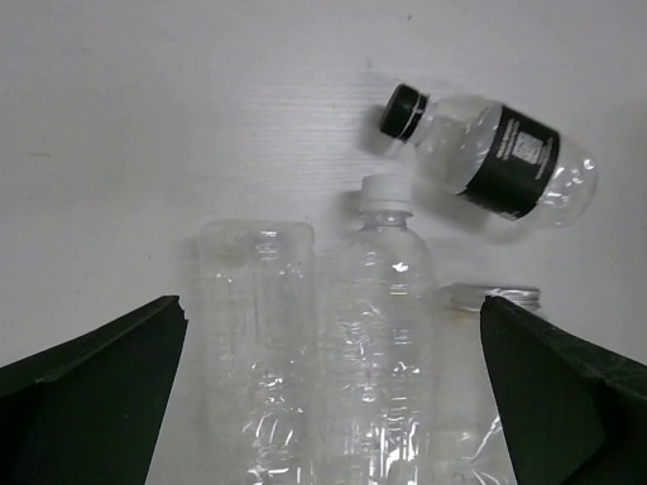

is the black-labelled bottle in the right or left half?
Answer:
right
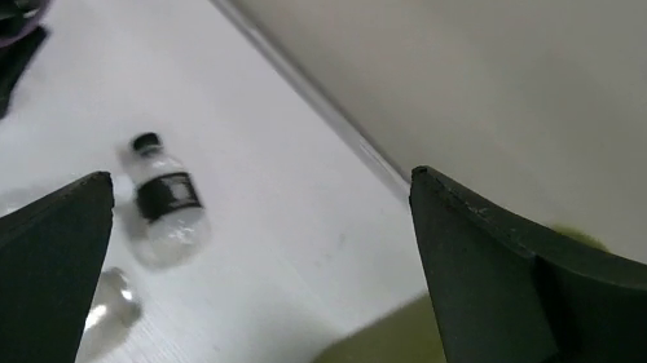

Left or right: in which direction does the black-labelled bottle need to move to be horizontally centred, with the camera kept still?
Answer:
right
